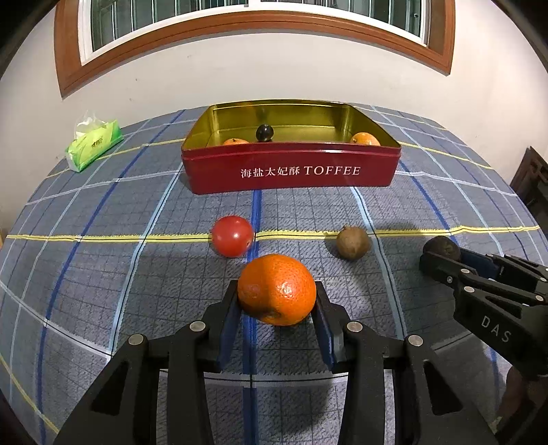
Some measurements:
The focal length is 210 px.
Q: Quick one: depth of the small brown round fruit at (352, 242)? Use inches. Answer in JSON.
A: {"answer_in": 5.7}
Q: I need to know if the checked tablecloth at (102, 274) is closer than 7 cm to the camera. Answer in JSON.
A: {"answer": false}
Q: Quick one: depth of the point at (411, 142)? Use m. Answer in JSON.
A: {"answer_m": 0.333}
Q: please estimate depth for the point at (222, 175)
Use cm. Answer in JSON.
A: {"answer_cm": 19.7}
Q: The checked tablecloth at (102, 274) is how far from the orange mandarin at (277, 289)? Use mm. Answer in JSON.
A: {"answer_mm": 168}
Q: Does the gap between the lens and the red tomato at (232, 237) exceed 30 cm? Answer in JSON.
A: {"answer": false}
